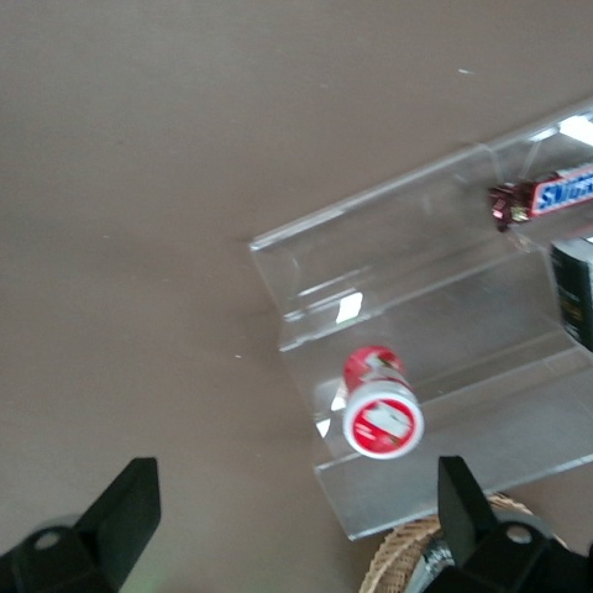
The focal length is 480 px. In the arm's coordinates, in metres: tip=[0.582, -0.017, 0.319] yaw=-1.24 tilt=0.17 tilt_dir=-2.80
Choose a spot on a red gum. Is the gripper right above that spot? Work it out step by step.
Red gum: at (381, 404)
Going straight down, the gripper lands at: (320, 254)
Gap right in the image ≈ 0.042 m
Gap up in the image ≈ -0.069 m
Image right, in the arm's axes = (cos(yaw), sin(yaw)) = (cos(-1.24), sin(-1.24)) = (0.325, -0.946)
Image up, in the arm's axes = (-sin(yaw), cos(yaw)) = (0.946, 0.325)
Move = gap right × image right + gap up × image up = 0.042 × (0.325, -0.946) + (-0.069) × (0.946, 0.325) = (-0.052, -0.062) m
Goal = tip + move = (0.582, -0.017) + (-0.052, -0.062) = (0.530, -0.079) m
Distance to move = √((-0.052)² + (-0.062)²) = 0.081 m
Lined up (within 0.02 m)? 0.081 ≥ 0.02, so no
